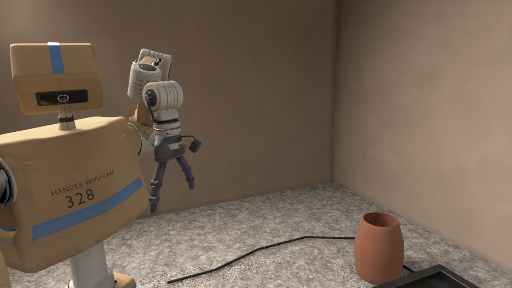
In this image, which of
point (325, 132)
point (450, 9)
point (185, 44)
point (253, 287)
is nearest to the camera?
point (253, 287)

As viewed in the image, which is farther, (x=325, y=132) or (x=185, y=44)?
(x=325, y=132)

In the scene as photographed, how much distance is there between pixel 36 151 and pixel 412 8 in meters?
3.005

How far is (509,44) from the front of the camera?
2.180 m

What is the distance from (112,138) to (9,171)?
0.291 metres

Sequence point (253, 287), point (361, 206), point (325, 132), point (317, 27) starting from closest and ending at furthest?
point (253, 287) → point (361, 206) → point (317, 27) → point (325, 132)

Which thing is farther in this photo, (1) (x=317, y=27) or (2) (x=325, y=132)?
(2) (x=325, y=132)

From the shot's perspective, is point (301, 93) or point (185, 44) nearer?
point (185, 44)

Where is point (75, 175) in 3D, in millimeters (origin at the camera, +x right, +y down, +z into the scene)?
(-457, 80, 843)

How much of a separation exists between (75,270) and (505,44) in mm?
2700

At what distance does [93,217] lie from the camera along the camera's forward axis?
87.1 centimetres

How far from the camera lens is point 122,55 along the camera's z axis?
3.041m

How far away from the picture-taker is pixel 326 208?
3489 millimetres

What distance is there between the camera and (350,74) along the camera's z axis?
3698mm

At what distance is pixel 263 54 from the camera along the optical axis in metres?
3.555

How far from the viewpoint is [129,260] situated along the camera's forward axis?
8.810ft

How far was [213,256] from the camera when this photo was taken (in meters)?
2.696

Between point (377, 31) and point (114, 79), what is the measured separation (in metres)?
2.539

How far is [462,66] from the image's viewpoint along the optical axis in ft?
8.182

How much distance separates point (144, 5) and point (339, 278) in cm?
280.9

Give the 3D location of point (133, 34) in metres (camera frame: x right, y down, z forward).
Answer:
(-1.118, -0.999, 3.040)

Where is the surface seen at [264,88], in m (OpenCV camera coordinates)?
(0.093, -0.606, 3.641)

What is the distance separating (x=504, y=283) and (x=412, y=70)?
1.748m
